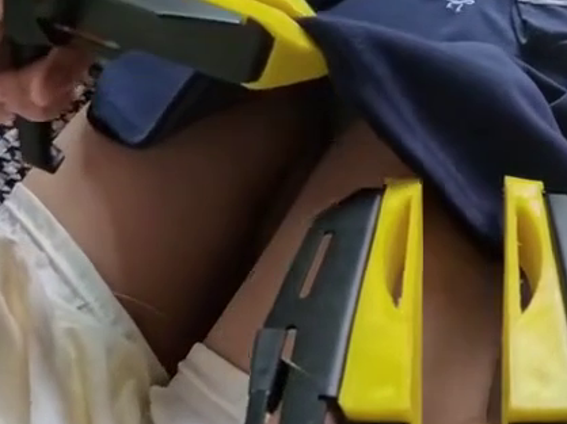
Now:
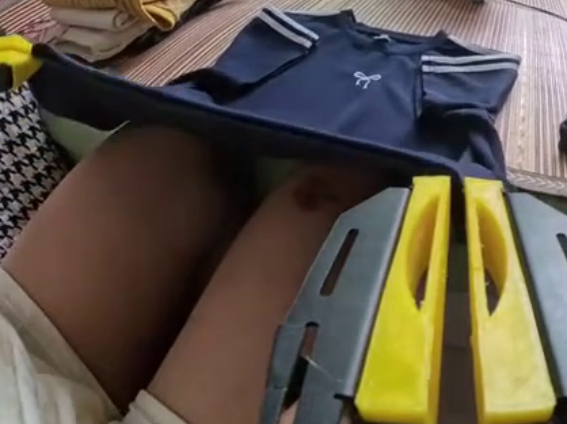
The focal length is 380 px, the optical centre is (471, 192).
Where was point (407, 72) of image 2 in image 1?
[501, 0]
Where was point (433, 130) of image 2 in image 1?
[541, 58]
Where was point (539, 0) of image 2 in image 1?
out of view
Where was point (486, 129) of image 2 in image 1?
out of view
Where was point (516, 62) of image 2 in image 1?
out of view
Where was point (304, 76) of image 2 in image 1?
out of view
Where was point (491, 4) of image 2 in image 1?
out of view
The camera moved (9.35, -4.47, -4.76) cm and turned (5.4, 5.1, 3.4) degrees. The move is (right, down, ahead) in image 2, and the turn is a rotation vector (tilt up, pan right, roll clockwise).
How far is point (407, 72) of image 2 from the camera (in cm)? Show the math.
In image 1: (501, 0)
Lens distortion: too large to triangulate
Estimated depth ≈ 65.1 cm
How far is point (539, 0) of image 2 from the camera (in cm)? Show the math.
In image 1: out of view, so can't triangulate
Estimated depth ≈ 115.0 cm
